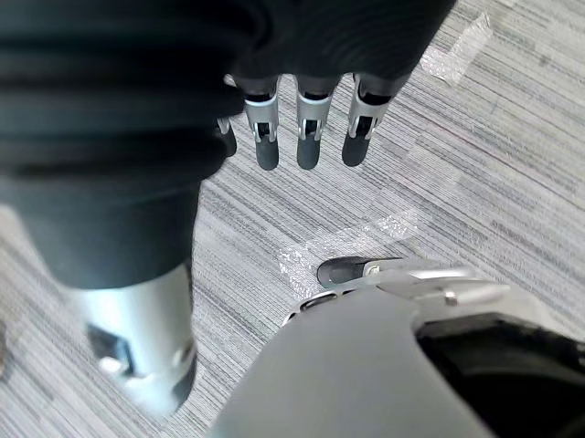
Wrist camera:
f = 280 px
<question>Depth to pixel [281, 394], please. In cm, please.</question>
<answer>Pixel [281, 394] sits 11.2 centimeters from the camera.</answer>
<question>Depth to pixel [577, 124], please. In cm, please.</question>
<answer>Pixel [577, 124] sits 56.0 centimeters from the camera.</answer>
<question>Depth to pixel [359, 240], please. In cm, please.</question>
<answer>Pixel [359, 240] sits 60.4 centimeters from the camera.</answer>
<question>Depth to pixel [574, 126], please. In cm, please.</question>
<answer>Pixel [574, 126] sits 56.0 centimeters from the camera.</answer>
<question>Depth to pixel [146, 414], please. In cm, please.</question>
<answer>Pixel [146, 414] sits 72.8 centimeters from the camera.</answer>
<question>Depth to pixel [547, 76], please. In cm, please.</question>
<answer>Pixel [547, 76] sits 57.3 centimeters from the camera.</answer>
